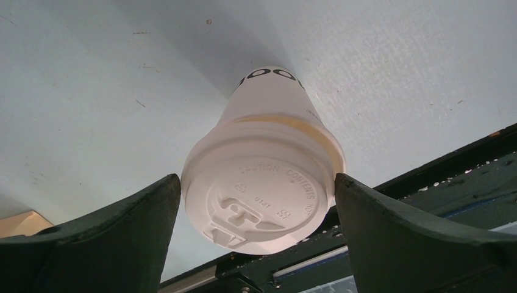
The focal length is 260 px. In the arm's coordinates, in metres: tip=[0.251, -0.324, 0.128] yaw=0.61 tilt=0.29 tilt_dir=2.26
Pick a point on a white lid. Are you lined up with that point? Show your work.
White lid: at (263, 195)
Going straight down, the gripper lands at: (257, 178)
Gap right in the picture ≈ 0.003 m
Gap up in the picture ≈ 0.001 m
Picture right, in the arm's axes = (cos(yaw), sin(yaw)) = (cos(0.61), sin(0.61)) = (0.820, 0.573)
Picture up, in the arm's axes = (-sin(yaw), cos(yaw)) = (-0.573, 0.820)
Move = gap right × picture right + gap up × picture up = 0.003 × (0.820, 0.573) + 0.001 × (-0.573, 0.820) = (0.002, 0.003) m
Goal = tip + move = (0.251, -0.324) + (0.002, 0.003) = (0.253, -0.321) m
Distance to move = √(0.002² + 0.003²) = 0.004 m
Lined up (within 0.02 m)? 0.004 < 0.02, so yes
